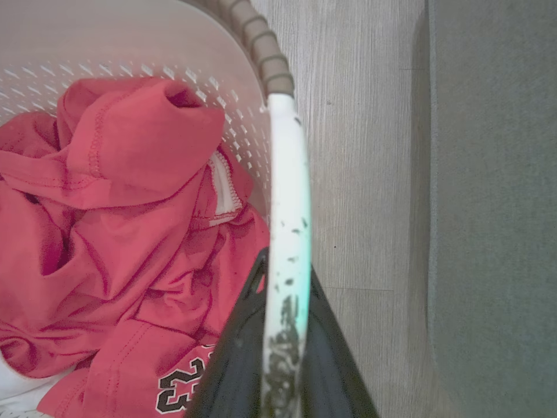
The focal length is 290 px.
Operator: Compare the point at (x=458, y=194) with the point at (x=425, y=371): which one is closer to the camera?
Robot: The point at (x=458, y=194).
Operator: how far is the point at (x=425, y=371) from the point at (x=506, y=80) in real life
Robot: About 14.9 inches.
Operator: Would the point at (x=514, y=101) be more than 10 inches from the camera in this shot? Reply YES or NO.
Robot: NO.
Operator: Which one is more in the foreground, the point at (x=497, y=130) or the point at (x=339, y=301)?
Robot: The point at (x=497, y=130).
